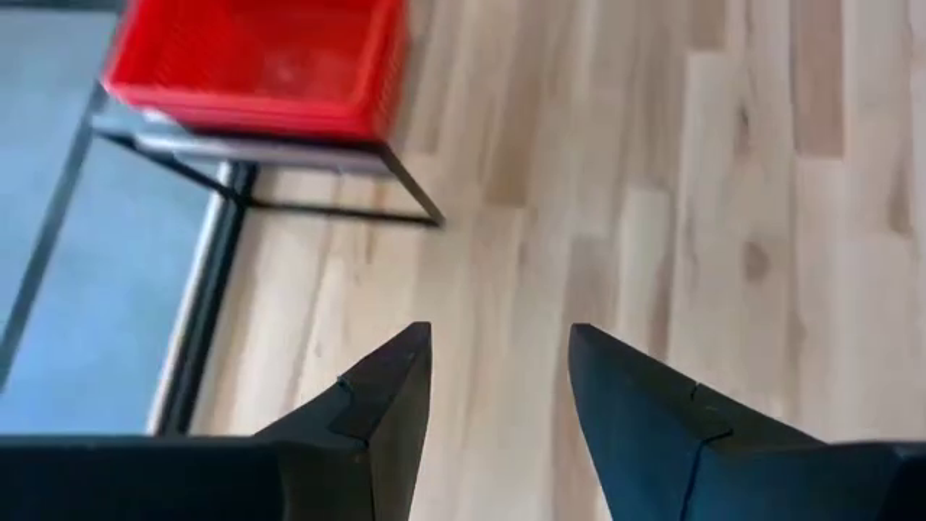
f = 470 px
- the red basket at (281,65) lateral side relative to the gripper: Left
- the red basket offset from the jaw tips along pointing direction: 24.9 centimetres
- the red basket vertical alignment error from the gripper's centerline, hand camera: Up 7.5 centimetres
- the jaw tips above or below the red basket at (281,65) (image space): Below
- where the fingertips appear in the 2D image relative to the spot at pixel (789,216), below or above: Below
